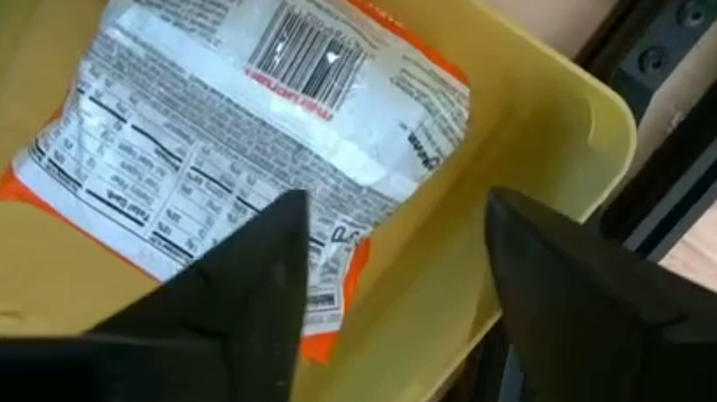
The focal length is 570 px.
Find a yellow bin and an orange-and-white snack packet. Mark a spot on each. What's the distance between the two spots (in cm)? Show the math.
Yellow bin: pixel (572, 127), depth ≈ 18.7 cm
Orange-and-white snack packet: pixel (246, 99), depth ≈ 17.9 cm
Gap in the image plane ≈ 10.5 cm
Depth gap = 18.7 - 17.9 = 0.8 cm
Straight-line distance = √(gap in the image plane² + depth gap²) = √(10.5² + 0.8²) = 10.5 cm
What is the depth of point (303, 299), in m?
0.10
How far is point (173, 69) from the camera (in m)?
0.17
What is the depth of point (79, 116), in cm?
17.7
